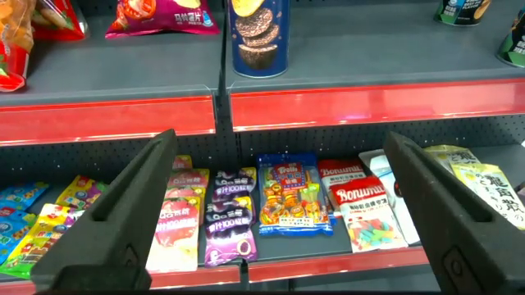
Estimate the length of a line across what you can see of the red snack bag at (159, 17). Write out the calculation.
Actual size ≈ 13.8 cm
Endpoints: (117, 19), (211, 15)
Size in pixels = √((211 - 117)² + (19 - 15)²) = 94 px
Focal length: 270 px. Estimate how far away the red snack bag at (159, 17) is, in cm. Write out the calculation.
Distance = focal length × actual size / size in pixels = 270 × 13.8 / 94 = 39.6 cm
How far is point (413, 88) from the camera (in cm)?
28.3
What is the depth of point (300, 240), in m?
0.59
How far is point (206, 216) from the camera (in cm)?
63.0
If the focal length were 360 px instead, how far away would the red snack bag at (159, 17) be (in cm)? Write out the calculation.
Distance = focal length × actual size / size in pixels = 360 × 13.8 / 94 = 52.9 cm
